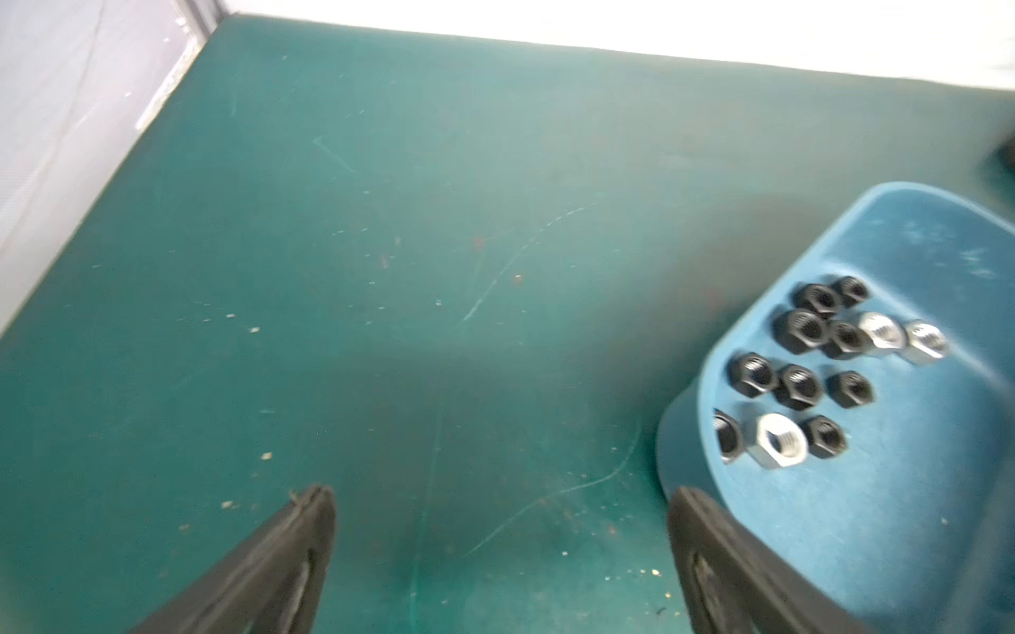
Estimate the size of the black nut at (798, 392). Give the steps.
Real size: about 2.4 cm
Edges: (793, 409), (806, 368)
Size in pixels = sqrt((806 - 793)^2 + (409 - 368)^2) = 43 px
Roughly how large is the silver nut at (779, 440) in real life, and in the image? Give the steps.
Real size: about 2.7 cm
Edges: (758, 462), (795, 424)
Size in pixels = sqrt((795 - 758)^2 + (462 - 424)^2) = 53 px
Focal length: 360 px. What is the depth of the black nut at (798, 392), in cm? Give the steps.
Depth = focal length * real size / size in pixels = 360 * 2.4 / 43 = 20.1 cm
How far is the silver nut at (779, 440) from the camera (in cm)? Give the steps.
Depth = focal length * real size / size in pixels = 360 * 2.7 / 53 = 18.3 cm
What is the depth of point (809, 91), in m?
0.36
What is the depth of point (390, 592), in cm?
14.4
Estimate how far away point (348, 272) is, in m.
0.21
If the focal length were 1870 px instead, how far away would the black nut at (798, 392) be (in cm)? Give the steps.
Depth = focal length * real size / size in pixels = 1870 * 2.4 / 43 = 104.4 cm
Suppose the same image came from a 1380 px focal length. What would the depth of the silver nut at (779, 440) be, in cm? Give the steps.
Depth = focal length * real size / size in pixels = 1380 * 2.7 / 53 = 70.3 cm
